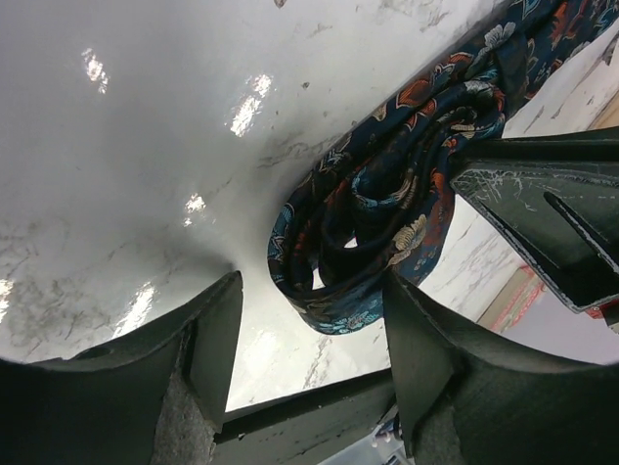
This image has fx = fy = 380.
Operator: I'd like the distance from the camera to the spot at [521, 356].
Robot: Roughly 6.9 centimetres
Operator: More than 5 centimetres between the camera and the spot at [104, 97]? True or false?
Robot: True
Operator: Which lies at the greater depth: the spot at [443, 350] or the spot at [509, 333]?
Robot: The spot at [509, 333]
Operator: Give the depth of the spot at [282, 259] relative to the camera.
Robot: Roughly 14.0 centimetres
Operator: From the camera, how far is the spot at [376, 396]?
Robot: Roughly 42.2 centimetres
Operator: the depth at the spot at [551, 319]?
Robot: Roughly 71.8 centimetres
